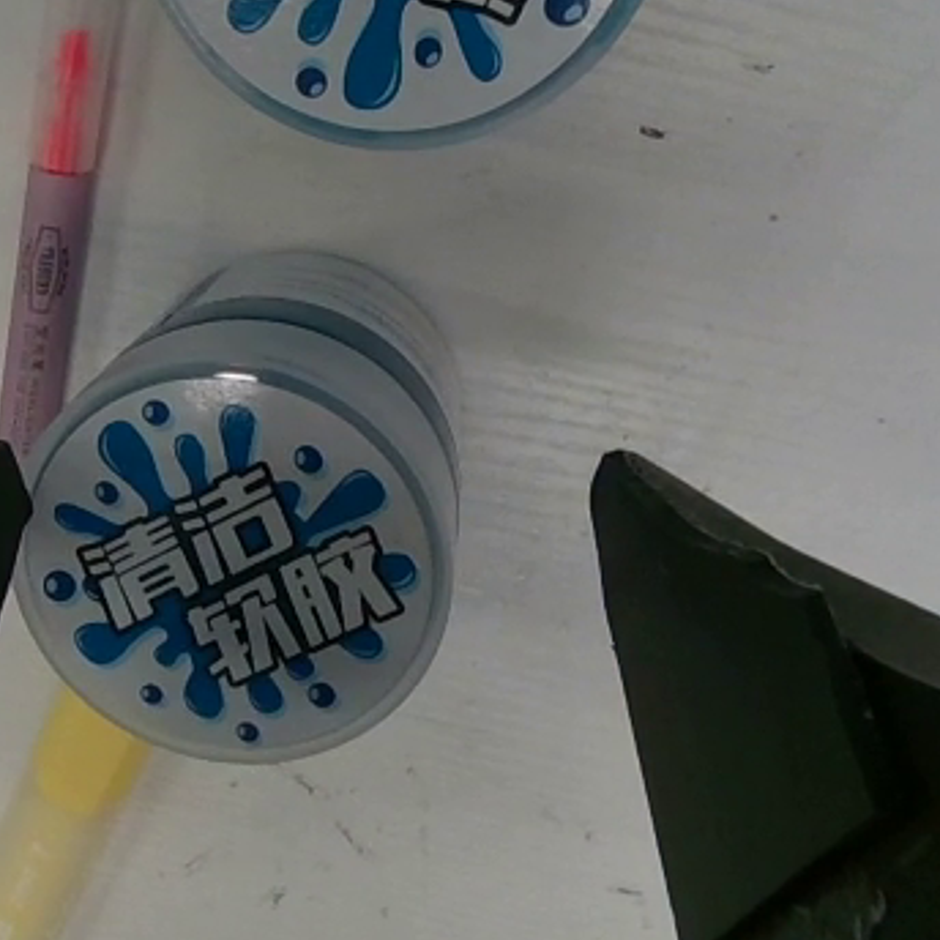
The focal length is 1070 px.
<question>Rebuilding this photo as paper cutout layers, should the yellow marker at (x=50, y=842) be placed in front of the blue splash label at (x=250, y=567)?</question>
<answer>No.</answer>
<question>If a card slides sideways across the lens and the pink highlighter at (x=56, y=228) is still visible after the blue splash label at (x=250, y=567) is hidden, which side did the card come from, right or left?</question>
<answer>Right.</answer>
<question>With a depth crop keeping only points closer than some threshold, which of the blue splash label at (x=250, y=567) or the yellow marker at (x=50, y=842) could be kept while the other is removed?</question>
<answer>The blue splash label.</answer>
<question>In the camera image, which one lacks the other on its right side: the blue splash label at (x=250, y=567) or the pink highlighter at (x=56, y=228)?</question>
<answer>The blue splash label.</answer>
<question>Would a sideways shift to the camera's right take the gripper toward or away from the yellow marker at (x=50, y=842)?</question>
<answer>Away from.</answer>
